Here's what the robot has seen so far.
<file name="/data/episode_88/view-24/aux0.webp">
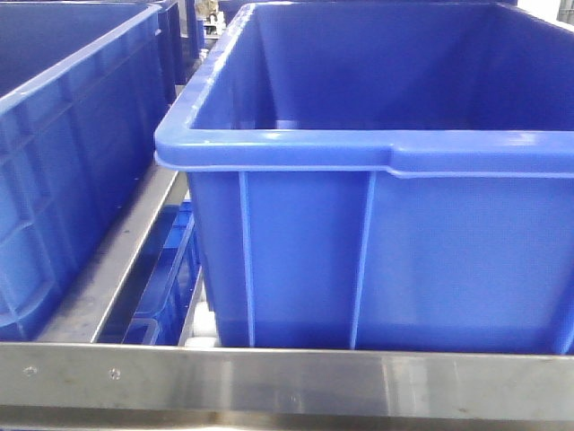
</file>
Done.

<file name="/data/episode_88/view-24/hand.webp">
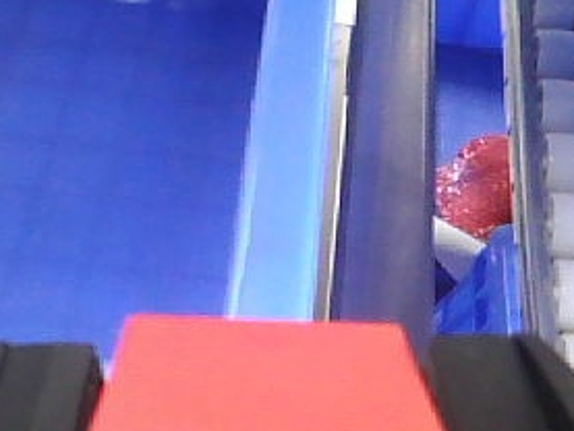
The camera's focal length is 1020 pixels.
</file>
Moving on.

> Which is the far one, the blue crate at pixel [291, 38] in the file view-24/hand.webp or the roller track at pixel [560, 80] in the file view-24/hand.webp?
the roller track
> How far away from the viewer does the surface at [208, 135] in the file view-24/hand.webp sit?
464 millimetres
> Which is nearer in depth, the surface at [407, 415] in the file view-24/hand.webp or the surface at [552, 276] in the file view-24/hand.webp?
the surface at [407, 415] in the file view-24/hand.webp
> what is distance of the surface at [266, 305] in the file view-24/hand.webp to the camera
214 millimetres
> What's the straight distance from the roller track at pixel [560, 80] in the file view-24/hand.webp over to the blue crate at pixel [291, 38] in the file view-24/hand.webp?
289 millimetres
